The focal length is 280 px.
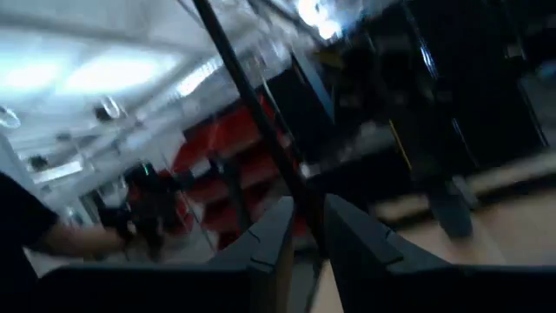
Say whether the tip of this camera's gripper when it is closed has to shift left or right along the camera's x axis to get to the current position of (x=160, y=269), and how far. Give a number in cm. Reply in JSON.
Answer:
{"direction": "left", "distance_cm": 2.6}

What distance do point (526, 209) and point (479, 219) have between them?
60 mm

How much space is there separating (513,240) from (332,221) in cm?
42.8

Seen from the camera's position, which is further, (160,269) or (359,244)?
(359,244)

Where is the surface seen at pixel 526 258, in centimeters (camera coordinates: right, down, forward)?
(30.9, 12.5, 35.4)

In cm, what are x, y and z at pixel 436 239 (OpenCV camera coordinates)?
(24.7, 12.6, 44.5)

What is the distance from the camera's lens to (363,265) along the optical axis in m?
0.068

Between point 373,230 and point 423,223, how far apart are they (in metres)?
0.473

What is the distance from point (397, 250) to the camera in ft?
0.208

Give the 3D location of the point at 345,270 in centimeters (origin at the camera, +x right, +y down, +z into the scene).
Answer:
(1.9, 3.2, 8.1)

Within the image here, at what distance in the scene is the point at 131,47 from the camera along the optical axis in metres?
3.303

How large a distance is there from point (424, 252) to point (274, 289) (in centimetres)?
3.4

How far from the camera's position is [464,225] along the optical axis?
41.4 centimetres

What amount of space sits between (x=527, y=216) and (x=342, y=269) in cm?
46.3

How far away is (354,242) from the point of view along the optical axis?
73mm

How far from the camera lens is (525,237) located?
0.377m

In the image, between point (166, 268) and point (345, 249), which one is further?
point (345, 249)

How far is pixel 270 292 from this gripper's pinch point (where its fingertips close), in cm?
5.7

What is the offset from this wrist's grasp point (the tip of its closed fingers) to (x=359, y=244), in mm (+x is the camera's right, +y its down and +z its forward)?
(9, 3, -39)

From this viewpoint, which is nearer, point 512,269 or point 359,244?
point 512,269

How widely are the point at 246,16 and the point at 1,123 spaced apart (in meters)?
2.801

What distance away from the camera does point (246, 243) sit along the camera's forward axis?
6.8 cm

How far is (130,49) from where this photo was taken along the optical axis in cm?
331.4

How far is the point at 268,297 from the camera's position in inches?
1.99
